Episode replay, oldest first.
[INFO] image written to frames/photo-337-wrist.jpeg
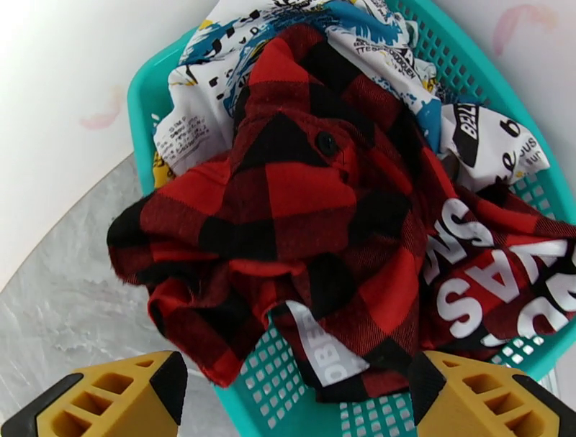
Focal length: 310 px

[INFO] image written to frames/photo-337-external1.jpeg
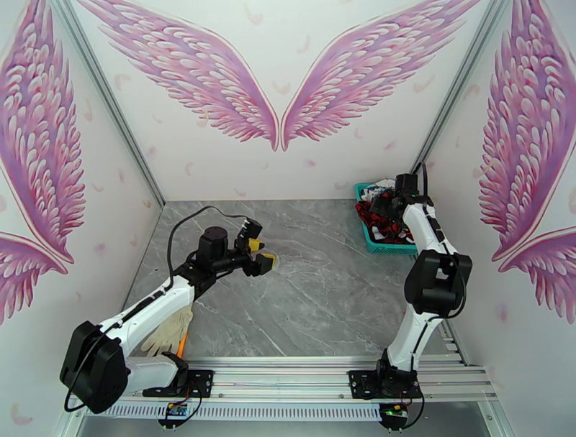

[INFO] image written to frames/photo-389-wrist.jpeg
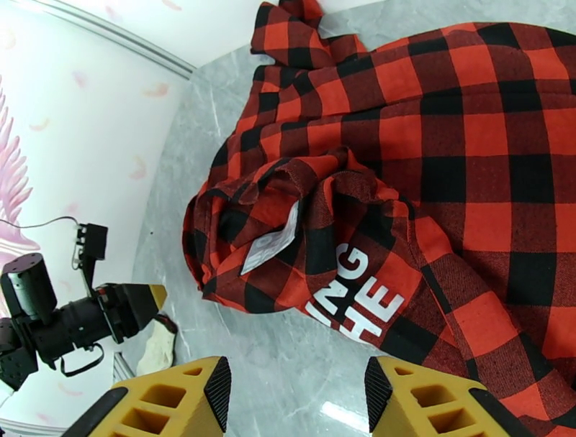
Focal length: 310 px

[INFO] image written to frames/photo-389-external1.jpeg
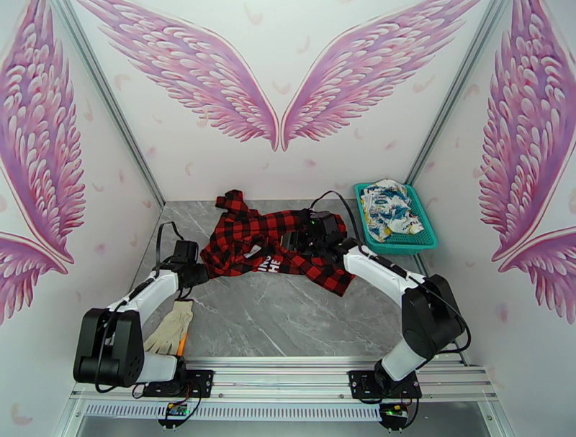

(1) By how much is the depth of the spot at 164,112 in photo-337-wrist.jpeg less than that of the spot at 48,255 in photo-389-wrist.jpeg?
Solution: 24.7 cm
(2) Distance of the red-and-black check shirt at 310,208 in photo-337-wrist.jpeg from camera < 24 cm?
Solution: yes
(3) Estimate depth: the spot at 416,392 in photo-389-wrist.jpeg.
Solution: 6.6 cm
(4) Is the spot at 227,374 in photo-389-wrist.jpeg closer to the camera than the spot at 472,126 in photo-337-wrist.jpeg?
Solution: yes
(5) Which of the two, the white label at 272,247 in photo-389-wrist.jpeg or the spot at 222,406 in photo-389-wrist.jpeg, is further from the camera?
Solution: the white label at 272,247 in photo-389-wrist.jpeg
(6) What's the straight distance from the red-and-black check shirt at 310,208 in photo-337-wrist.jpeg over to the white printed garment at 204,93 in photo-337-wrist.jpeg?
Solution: 13.4 cm
